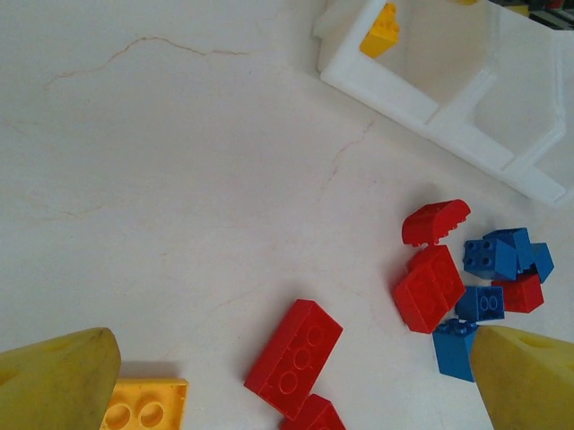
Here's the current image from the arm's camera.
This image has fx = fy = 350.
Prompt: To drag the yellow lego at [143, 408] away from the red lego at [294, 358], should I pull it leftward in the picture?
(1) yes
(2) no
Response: 1

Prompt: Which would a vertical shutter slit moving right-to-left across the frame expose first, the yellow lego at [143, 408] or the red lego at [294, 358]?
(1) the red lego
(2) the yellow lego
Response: 1

